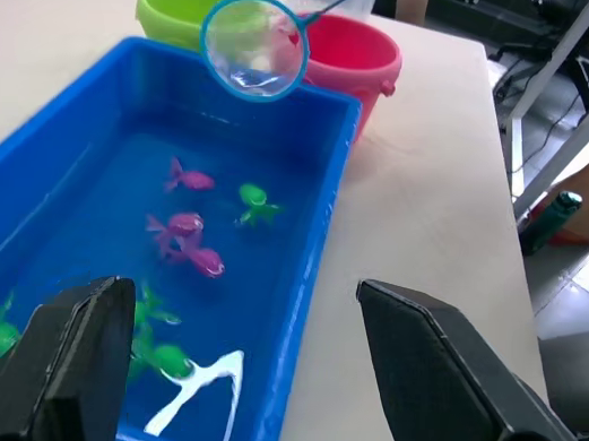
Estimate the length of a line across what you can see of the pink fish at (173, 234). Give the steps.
Actual size ≈ 3.1 cm
Opposite edges: (156, 235), (202, 233)
Size in the image = √((202 - 156)² + (235 - 233)²) = 46 px
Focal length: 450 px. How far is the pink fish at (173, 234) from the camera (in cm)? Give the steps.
Depth = focal length · actual size / size in the image = 450 · 3.1 / 46 = 30.3 cm
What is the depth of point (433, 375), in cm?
6.8
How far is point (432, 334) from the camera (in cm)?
6.9
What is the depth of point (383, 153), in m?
0.46
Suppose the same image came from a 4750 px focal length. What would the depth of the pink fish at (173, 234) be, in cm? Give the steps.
Depth = focal length · actual size / size in the image = 4750 · 3.1 / 46 = 320.1 cm
